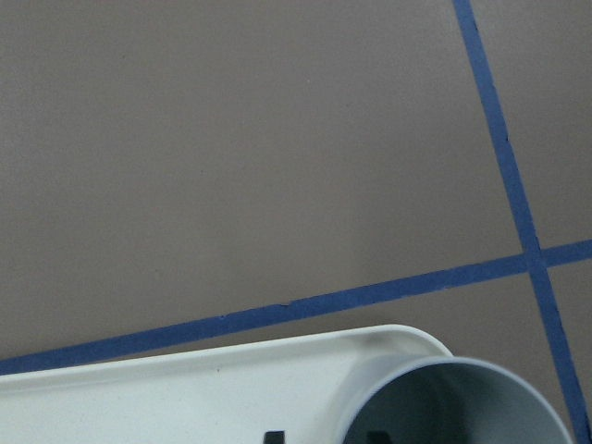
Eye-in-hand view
the spot at <406, 405> camera depth: 21 cm.
the spot at <488, 56> camera depth: 25 cm.
the spot at <427, 232> camera depth: 23 cm.
the spot at <69, 55> camera depth: 24 cm.
the spot at <94, 299> camera depth: 22 cm.
the spot at <573, 140> camera depth: 24 cm.
